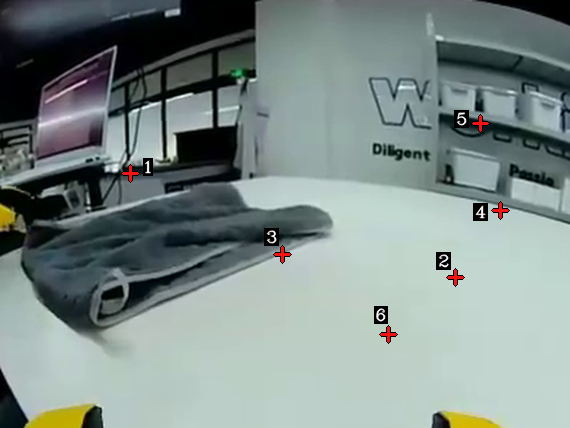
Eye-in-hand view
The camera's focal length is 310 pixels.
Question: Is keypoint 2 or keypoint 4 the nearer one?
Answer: keypoint 2

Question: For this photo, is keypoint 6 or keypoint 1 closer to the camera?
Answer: keypoint 6

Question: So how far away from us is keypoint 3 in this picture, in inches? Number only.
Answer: 13.7

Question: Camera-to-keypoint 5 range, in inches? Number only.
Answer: 87.2

